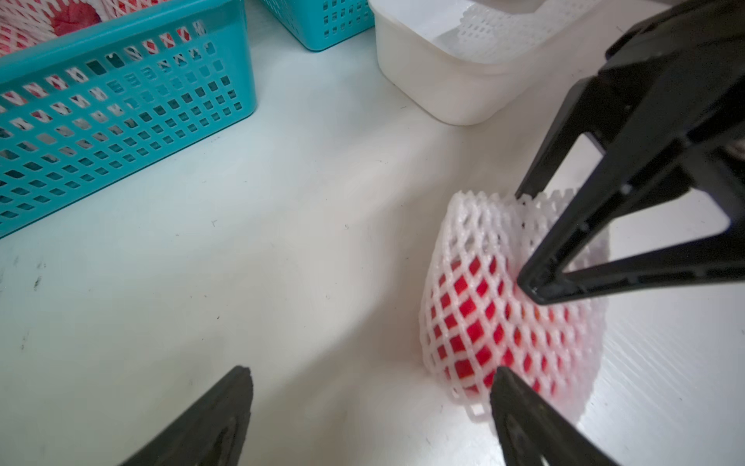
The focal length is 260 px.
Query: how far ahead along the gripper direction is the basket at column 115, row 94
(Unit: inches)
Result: Still 4.9 in.
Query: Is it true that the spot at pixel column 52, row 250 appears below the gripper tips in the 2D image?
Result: No.
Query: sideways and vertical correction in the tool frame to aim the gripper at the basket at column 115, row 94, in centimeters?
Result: To line the gripper up with the basket at column 115, row 94 in its own frame, it should move 16.6 cm to the left and 8.6 cm up.
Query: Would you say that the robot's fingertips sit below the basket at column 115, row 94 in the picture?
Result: Yes.
